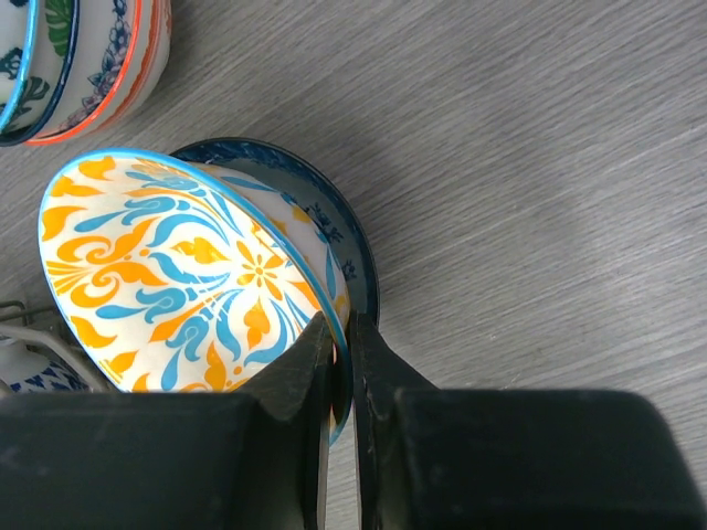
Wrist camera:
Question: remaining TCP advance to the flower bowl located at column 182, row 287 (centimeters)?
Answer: 3 centimeters.

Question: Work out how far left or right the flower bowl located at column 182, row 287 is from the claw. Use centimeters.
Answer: 7 centimeters left.

